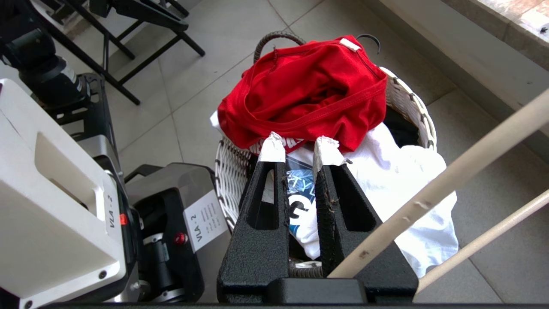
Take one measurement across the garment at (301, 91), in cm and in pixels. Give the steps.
Actual size ≈ 14.8 cm
Endpoints: (301, 45), (302, 142)
Size in pixels = √((302 − 301)² + (142 − 45)²) = 97 px
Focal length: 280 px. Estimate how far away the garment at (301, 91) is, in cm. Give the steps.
Depth = focal length × actual size / size in pixels = 280 × 14.8 / 97 = 42.7 cm
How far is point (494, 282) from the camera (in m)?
0.56
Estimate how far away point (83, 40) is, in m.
1.65
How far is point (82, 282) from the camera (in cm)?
38.2
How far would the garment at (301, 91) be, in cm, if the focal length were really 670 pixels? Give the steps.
Depth = focal length × actual size / size in pixels = 670 × 14.8 / 97 = 102.2 cm
